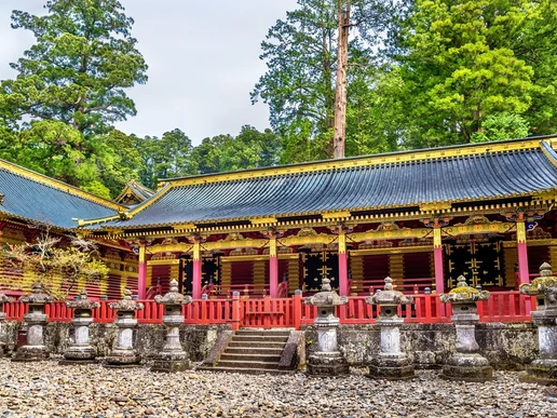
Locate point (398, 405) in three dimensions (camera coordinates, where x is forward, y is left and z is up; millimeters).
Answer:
(8364, -2029, -3312)

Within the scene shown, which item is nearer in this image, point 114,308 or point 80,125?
point 114,308

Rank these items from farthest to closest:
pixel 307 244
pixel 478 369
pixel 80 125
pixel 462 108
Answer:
pixel 80 125
pixel 462 108
pixel 307 244
pixel 478 369

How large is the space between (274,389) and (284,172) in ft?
47.6

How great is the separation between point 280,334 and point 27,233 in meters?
14.8

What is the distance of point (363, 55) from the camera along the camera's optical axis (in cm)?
3577

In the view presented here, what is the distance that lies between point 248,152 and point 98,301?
41802mm

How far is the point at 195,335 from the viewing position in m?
15.1

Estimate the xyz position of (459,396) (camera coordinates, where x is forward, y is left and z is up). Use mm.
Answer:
(8999, -3286, -3414)

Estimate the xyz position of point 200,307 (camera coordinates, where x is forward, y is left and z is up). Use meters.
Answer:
(15.55, 2.43, -3.06)

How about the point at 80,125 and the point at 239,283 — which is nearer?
the point at 239,283

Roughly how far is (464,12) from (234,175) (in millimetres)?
16787

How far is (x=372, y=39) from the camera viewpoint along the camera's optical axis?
3486cm

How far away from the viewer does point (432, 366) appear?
13.0 metres

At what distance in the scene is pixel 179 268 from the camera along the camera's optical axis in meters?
23.7

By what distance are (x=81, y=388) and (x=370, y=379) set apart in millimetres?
6265

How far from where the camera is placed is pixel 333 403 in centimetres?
862

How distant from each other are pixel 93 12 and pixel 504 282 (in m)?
38.0

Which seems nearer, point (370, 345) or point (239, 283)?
point (370, 345)

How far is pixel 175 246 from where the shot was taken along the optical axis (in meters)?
20.9

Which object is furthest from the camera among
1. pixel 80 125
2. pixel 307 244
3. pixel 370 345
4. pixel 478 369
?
pixel 80 125

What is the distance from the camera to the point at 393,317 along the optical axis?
1209cm

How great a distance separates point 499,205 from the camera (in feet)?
52.4
